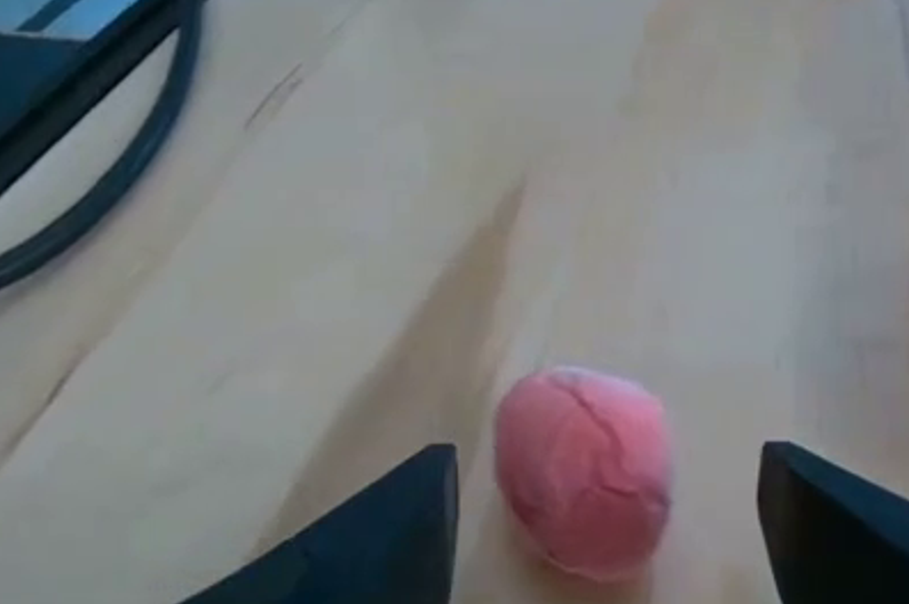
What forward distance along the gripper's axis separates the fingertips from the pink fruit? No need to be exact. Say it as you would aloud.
Seven millimetres
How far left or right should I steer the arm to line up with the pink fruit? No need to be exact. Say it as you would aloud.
Left by four millimetres
